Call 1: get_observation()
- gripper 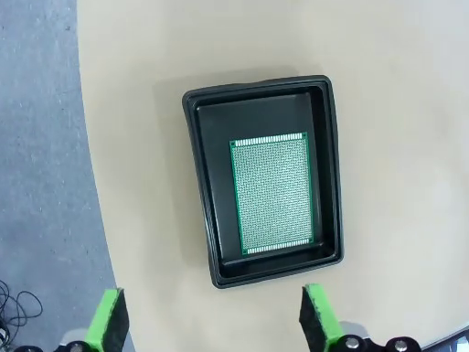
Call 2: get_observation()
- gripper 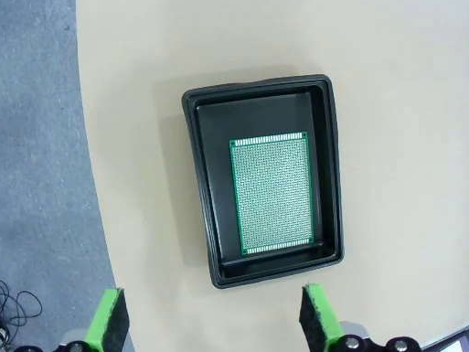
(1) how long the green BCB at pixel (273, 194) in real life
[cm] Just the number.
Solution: 12
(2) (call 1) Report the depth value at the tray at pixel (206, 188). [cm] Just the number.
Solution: 29
